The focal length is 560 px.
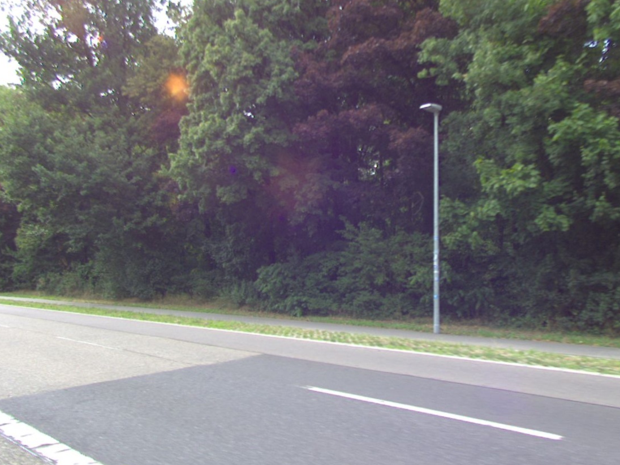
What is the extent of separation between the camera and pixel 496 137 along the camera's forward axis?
43.2ft

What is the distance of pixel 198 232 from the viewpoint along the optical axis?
27.1 m

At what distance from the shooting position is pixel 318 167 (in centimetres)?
1848

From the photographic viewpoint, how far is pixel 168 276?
27.2 m

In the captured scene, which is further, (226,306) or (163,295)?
(163,295)

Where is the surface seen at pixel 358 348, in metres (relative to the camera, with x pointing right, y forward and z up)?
(0.87, 9.93, -2.01)

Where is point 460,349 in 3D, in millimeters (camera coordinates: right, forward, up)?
(2622, 9622, -1971)

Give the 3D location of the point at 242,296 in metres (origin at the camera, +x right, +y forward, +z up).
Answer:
(-2.64, 22.15, -2.45)

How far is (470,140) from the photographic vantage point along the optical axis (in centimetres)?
1381

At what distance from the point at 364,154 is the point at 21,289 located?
1095 inches

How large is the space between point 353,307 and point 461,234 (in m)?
4.02

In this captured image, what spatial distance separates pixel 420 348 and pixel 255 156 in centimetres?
971

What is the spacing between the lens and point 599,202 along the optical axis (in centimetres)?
1114

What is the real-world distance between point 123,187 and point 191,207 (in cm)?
401

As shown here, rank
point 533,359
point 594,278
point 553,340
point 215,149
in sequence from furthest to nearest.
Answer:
point 215,149 → point 594,278 → point 553,340 → point 533,359

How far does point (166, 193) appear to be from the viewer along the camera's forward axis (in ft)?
85.2

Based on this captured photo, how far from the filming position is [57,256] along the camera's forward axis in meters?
38.9

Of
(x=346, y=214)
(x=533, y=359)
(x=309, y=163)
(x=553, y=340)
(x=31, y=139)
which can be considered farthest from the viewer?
(x=31, y=139)

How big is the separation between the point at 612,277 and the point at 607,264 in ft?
1.93

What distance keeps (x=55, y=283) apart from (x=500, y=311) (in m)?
28.2

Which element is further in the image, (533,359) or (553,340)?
(553,340)

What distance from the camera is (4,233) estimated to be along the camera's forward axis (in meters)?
39.8
